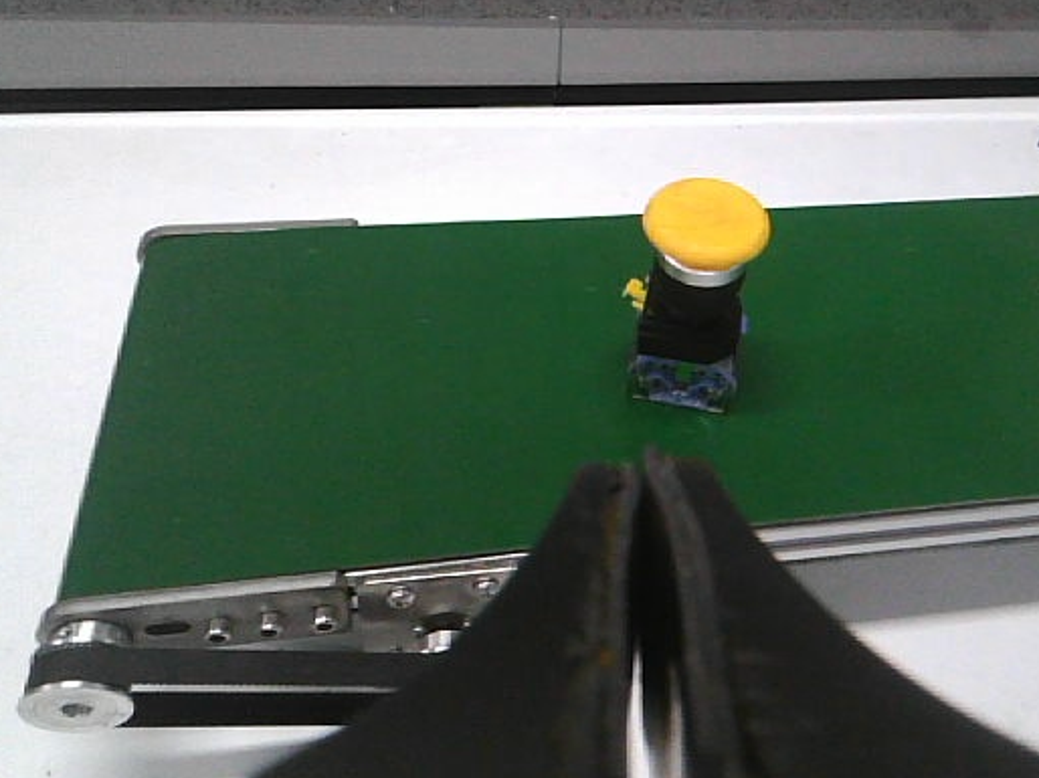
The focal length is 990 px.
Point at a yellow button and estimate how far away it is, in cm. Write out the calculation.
Position in the image: (706, 223)
Opposite edges: (643, 224), (769, 224)
Span in pixels = 769 − 643 = 126 px
Physical span ≈ 3.7 cm
Depth = focal length × physical span ÷ span in pixels = 990 × 3.7 ÷ 126 = 29.1 cm
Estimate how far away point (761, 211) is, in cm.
29.3
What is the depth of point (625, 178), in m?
0.538
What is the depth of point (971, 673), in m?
0.356
